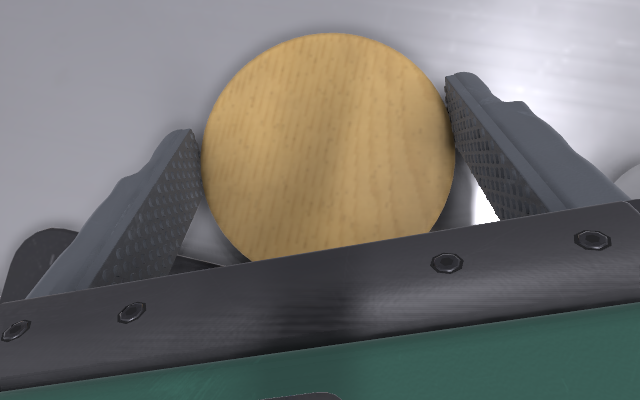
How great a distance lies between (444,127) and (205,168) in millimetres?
94

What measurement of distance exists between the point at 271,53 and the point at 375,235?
8.4 centimetres

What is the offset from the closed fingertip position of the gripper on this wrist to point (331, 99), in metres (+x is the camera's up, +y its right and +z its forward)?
(0.011, 0.004, -0.004)

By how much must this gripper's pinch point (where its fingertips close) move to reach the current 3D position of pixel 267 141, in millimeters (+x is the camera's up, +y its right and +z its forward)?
(-5, -21, -3)

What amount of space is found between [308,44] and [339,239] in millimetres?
79

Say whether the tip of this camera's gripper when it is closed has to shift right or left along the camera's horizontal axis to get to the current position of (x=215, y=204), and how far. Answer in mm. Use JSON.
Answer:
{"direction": "left", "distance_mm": 41}

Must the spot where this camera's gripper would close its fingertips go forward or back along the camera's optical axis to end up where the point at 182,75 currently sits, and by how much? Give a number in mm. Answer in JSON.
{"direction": "forward", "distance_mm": 36}

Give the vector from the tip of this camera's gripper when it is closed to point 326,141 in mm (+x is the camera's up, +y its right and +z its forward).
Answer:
(-5, 2, -7)

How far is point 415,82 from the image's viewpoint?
0.176 meters

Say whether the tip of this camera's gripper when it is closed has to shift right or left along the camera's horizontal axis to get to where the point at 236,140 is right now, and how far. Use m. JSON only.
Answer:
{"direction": "left", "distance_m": 0.033}

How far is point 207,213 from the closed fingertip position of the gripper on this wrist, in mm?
65

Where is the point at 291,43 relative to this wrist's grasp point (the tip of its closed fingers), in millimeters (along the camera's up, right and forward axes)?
(35, -12, 1)

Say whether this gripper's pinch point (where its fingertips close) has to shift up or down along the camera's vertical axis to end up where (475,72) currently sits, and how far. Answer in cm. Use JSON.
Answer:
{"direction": "up", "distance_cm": 2.7}

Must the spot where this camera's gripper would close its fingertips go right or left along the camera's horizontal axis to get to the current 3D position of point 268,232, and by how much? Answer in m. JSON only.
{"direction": "left", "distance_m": 0.020}

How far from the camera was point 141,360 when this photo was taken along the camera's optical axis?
65mm

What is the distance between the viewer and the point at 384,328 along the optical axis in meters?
0.061

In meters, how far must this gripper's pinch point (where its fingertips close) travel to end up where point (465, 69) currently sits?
0.071

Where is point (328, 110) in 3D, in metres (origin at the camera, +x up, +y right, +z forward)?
(0.035, 0.003, 0.179)

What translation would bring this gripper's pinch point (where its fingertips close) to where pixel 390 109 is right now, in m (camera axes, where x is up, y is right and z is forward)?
(0.007, 0.027, -0.008)

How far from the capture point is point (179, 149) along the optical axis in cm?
16.8
